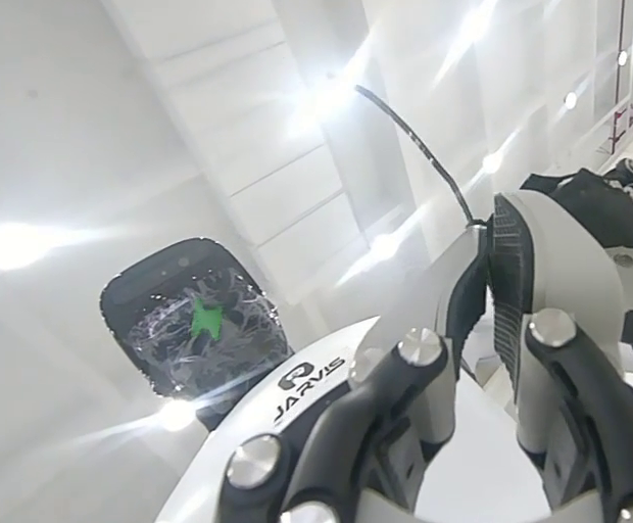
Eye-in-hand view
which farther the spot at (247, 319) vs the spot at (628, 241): The spot at (247, 319)
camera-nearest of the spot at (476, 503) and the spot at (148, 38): The spot at (476, 503)
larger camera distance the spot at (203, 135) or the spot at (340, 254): The spot at (340, 254)
